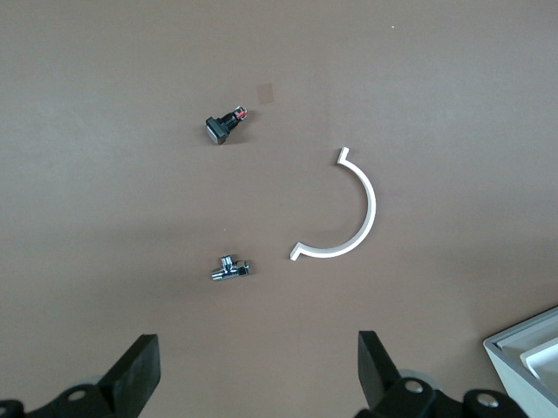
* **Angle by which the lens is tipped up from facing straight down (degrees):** 8
